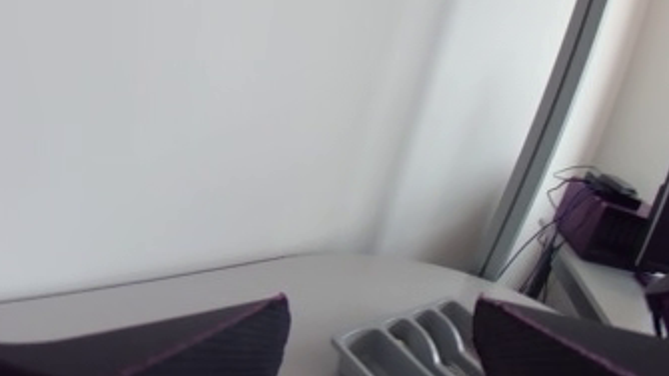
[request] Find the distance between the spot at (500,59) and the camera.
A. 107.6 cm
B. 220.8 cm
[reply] A
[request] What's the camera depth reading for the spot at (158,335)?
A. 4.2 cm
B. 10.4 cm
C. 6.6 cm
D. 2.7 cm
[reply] C
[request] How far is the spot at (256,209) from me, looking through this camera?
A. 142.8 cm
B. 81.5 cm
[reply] B
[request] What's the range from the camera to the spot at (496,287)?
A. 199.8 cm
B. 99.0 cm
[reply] B
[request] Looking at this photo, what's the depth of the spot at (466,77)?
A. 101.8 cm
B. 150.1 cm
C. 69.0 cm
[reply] A
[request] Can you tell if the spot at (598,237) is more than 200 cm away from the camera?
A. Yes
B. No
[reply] B
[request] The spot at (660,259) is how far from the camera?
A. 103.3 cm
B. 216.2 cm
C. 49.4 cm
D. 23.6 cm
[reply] A
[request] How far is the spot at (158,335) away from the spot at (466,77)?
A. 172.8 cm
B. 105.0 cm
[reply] B
